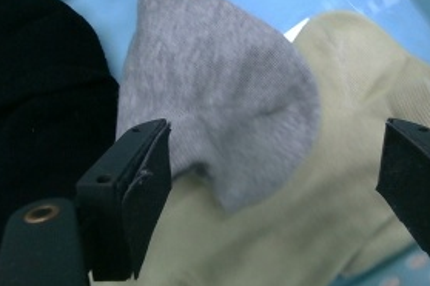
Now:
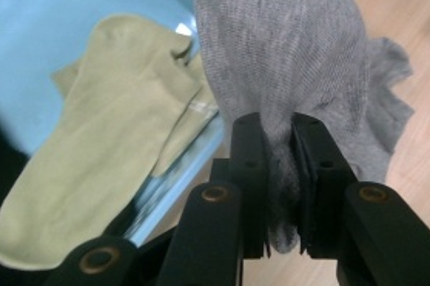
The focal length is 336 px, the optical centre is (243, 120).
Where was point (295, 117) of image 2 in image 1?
moved
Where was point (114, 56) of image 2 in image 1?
[329, 67]
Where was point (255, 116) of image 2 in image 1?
moved
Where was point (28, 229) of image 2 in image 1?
out of view
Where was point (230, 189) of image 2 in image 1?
on the gripper
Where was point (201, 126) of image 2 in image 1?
out of view
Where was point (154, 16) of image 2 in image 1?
[389, 28]
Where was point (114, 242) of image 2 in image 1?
on the gripper
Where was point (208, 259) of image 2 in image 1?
on the gripper
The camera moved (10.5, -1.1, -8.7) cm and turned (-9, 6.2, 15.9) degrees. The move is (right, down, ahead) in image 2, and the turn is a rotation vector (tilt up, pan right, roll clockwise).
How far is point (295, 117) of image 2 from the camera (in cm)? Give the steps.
In image 1: it moved, so can't triangulate
Depth ≈ 11.7 cm
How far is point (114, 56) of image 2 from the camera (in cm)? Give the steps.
In image 1: (329, 67)
Lens distortion: small
With the camera's turn undone = (329, 67) rotated by (9, -6.2, -15.9) degrees = (269, -4)
Parallax in x = 269 - 114 = 155 px
Pixels from centre = 269 - 243 = 26 px
Depth = (focal length * move right - pixels from centre * move ahead) / parallax = (336 * 10.5 - 26 * (-8.7)) / 155 = (3528 - (-226.2)) / 155 = 3754.2 / 155 = 24.2 cm
